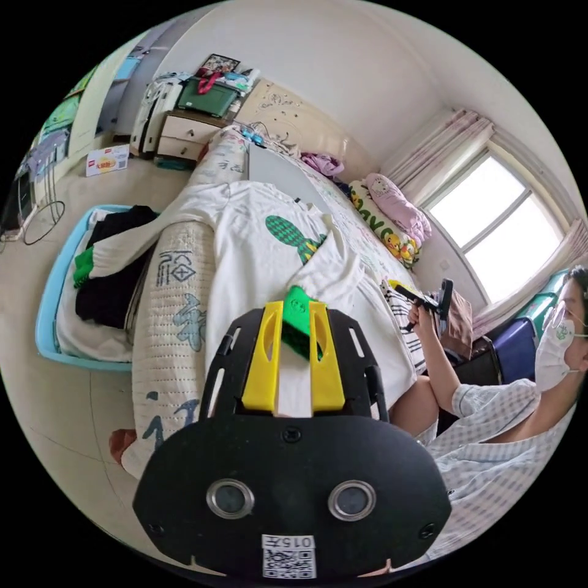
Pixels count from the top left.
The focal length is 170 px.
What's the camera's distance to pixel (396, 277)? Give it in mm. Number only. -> 1093
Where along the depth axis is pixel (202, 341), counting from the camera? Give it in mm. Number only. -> 220
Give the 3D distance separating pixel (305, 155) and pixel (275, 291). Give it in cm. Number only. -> 234.4
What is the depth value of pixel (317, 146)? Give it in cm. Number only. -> 178.0
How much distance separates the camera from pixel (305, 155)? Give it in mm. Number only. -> 1769
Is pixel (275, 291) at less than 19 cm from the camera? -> No.
